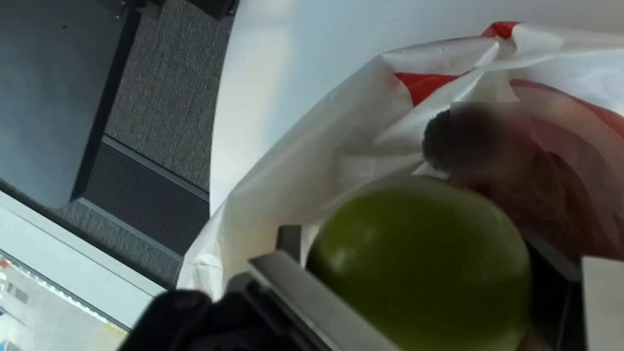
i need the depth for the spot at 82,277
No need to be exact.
153 cm
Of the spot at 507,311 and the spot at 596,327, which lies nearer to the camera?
the spot at 596,327
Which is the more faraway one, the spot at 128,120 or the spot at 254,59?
the spot at 128,120
